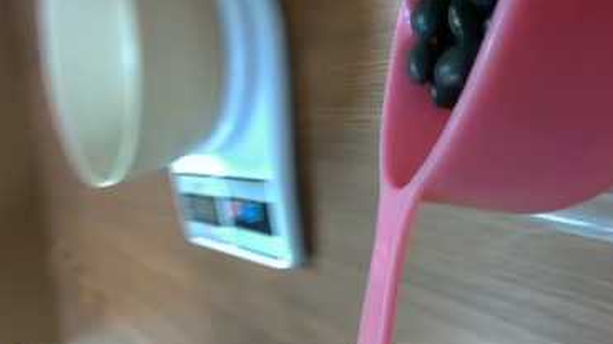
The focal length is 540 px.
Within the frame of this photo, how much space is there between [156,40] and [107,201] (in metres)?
0.47

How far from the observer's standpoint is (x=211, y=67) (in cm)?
32.4

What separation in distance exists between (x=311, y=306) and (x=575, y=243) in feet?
0.66

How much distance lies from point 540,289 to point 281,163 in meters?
0.18

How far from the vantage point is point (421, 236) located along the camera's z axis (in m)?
0.28

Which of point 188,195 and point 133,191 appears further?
point 133,191

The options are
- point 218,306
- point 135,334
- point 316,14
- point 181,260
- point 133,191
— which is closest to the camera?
point 316,14

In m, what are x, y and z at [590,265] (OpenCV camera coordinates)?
(0.114, 0.037, 0.203)

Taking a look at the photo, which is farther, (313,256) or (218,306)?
(218,306)

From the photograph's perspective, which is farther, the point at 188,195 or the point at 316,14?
the point at 188,195

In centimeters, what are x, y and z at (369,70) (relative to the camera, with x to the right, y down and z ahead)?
(3.5, -5.4, 29.5)

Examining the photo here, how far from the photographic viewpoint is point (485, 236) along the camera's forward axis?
244 millimetres

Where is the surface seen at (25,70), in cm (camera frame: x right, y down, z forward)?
(-47.6, -17.1, 99.2)

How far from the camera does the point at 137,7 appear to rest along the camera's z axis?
285mm

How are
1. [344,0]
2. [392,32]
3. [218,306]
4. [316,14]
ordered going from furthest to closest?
[218,306]
[316,14]
[344,0]
[392,32]

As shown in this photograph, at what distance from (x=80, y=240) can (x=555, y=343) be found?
786mm

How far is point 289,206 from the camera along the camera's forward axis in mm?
350

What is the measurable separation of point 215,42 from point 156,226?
0.31 meters

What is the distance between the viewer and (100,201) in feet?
2.43

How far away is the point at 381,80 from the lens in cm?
28.8

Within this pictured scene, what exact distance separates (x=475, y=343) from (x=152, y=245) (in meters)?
0.43

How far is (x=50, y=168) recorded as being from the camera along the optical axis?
954mm

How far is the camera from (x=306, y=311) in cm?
37.3
